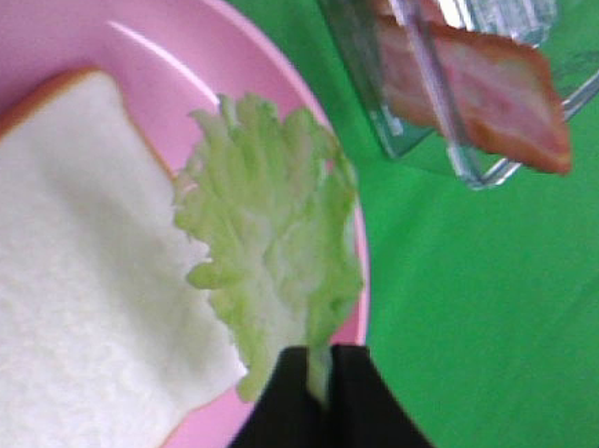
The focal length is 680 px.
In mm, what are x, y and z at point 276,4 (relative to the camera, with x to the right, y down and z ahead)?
(-8, -77, 240)

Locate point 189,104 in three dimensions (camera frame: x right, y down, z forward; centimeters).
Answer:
(-3.4, -3.7, 21.2)

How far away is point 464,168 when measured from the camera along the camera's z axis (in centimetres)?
24.0

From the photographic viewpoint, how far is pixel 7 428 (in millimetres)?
175

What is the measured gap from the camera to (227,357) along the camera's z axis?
211 millimetres

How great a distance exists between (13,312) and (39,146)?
0.04m

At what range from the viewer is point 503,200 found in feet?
1.06

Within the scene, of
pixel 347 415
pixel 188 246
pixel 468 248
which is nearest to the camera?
pixel 347 415

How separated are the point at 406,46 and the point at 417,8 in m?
0.01

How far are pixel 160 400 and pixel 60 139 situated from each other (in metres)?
0.08

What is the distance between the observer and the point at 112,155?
183 mm

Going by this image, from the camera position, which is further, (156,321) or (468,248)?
(468,248)

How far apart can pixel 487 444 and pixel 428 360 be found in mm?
68

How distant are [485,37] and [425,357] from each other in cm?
15.6

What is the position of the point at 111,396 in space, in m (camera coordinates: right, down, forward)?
(-0.052, 0.047, 0.190)

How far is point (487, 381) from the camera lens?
33.2 centimetres

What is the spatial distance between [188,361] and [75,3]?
4.12 inches

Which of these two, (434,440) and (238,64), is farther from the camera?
(434,440)

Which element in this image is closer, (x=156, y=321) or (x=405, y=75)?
(x=156, y=321)

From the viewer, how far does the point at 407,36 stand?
223mm

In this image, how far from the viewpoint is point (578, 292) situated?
1.217 feet

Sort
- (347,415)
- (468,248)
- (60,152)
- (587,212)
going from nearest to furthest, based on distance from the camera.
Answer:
(347,415)
(60,152)
(468,248)
(587,212)

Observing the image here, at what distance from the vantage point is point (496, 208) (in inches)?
12.67
